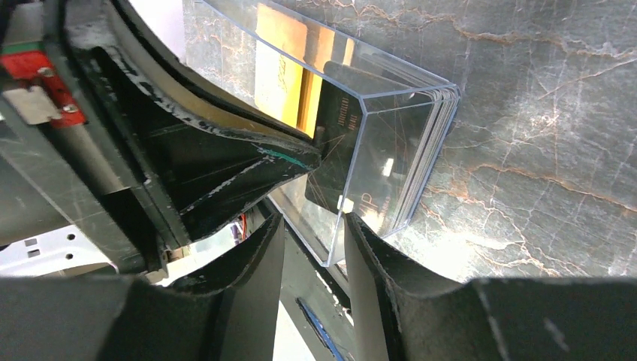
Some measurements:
Question: I need to know: is the spot at pixel (171,62) nearer the camera than the spot at pixel (463,259) is? True or false?
Answer: true

Question: I need to know: is the spot at pixel (449,259) nearer the camera than the spot at pixel (614,30) is? True or false?
Answer: false

Question: I need to know: is the spot at pixel (490,68) nearer the camera than the spot at pixel (327,170) is? True or false?
Answer: true

